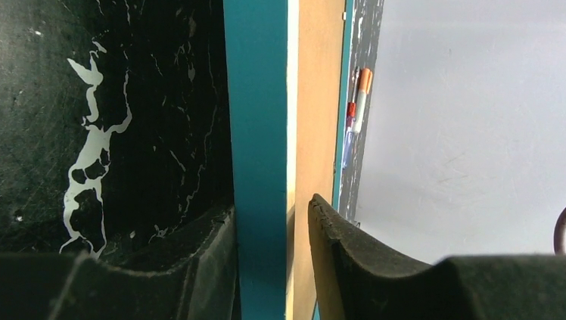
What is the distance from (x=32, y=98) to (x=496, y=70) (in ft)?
2.72

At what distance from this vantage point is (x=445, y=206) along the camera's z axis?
0.78m

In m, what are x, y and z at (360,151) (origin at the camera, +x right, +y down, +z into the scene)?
(0.177, -0.019, 0.748)

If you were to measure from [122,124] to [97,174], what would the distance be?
0.02 metres

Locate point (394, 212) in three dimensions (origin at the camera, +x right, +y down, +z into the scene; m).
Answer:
(0.282, 0.134, 0.829)

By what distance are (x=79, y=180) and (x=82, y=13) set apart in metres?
0.06

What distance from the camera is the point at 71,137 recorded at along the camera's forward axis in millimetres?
110

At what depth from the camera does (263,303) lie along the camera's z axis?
0.14 meters

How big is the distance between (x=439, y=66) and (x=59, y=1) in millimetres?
791

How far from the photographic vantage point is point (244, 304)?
135 millimetres

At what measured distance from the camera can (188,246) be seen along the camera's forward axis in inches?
3.29

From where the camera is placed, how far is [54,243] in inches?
4.33

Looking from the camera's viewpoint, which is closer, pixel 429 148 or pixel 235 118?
pixel 235 118

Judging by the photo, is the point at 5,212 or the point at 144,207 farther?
the point at 144,207

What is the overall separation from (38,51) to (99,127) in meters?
0.03

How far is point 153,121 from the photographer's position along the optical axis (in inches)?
5.69

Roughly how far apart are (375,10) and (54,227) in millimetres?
695

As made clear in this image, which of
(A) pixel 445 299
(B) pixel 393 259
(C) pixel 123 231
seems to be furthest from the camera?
(C) pixel 123 231

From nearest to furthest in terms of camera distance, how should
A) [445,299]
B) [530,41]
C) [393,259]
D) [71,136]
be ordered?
[445,299] → [393,259] → [71,136] → [530,41]

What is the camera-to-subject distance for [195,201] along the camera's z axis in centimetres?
18.4

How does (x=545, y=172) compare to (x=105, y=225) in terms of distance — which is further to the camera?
(x=545, y=172)

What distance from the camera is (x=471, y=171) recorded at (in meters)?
0.75

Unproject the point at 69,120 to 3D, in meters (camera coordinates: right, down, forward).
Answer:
(-0.072, -0.013, 0.109)
